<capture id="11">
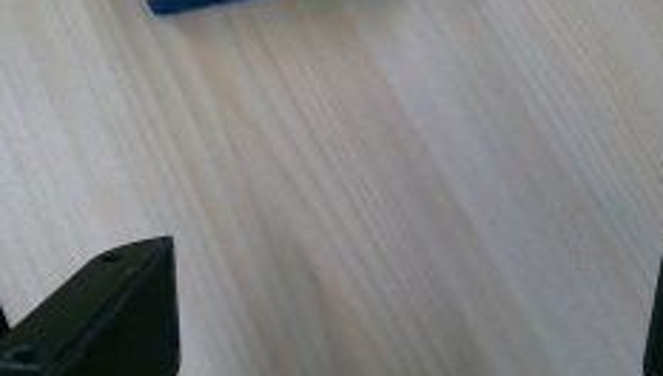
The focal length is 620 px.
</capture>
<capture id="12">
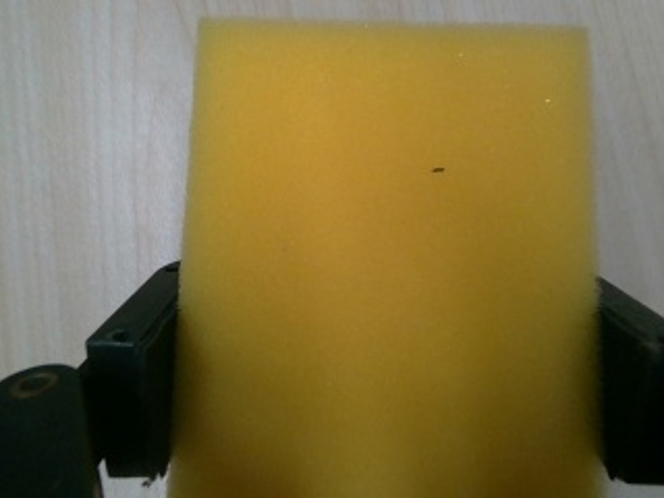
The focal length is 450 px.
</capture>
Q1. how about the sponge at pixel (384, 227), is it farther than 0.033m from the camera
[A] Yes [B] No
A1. A

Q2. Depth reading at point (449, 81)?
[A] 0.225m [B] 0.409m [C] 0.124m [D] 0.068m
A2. D

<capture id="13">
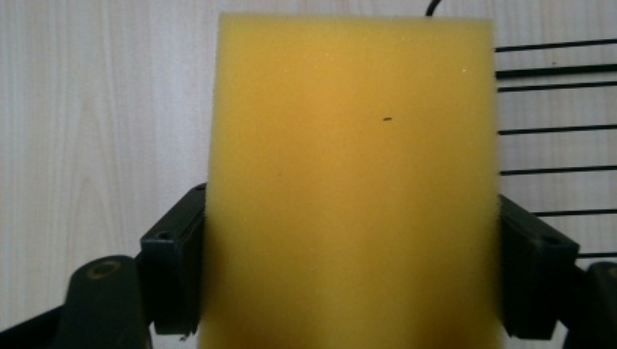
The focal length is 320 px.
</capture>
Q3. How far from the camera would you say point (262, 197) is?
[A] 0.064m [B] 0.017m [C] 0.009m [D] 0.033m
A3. A

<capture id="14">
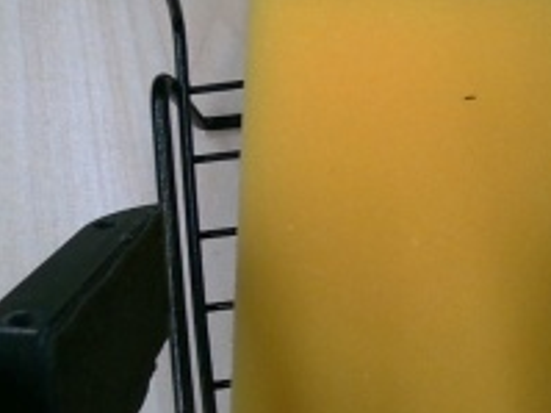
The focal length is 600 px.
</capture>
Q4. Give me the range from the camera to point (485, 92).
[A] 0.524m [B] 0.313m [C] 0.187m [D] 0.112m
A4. D

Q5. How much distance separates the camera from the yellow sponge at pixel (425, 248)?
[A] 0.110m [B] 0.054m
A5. A

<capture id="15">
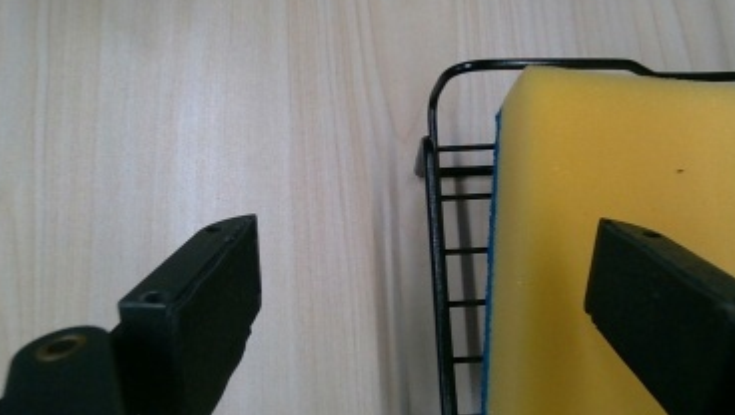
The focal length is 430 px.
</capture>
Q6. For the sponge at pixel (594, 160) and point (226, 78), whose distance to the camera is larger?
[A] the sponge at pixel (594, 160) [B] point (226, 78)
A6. B

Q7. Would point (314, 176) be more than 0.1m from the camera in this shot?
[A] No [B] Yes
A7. B

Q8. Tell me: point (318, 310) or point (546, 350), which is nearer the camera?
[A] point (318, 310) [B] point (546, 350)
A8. B

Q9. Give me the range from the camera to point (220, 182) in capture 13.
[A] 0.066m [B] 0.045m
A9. A

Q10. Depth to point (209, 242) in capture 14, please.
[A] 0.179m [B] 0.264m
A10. A

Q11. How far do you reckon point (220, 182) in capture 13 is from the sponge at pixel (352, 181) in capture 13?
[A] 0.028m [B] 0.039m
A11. A

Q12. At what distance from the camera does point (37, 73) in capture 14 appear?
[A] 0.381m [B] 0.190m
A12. B

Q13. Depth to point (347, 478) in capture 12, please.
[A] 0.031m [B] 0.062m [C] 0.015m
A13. B

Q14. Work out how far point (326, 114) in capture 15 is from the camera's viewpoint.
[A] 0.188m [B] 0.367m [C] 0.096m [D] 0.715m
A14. A

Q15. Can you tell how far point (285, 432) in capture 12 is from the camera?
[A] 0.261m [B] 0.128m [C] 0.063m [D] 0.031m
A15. C

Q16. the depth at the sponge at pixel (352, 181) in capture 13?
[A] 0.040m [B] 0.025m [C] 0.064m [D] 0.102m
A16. C

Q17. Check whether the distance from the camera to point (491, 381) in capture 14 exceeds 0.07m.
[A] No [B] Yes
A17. B

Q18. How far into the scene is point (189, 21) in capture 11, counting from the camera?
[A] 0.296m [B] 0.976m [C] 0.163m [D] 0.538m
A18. C

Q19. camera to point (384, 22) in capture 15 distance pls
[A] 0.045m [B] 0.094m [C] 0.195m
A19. C

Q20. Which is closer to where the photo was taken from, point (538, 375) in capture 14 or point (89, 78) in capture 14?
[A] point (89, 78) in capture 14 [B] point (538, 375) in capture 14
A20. B

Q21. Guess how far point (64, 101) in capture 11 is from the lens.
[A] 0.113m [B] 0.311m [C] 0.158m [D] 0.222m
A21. C

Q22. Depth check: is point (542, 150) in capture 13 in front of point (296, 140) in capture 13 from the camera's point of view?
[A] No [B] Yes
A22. A

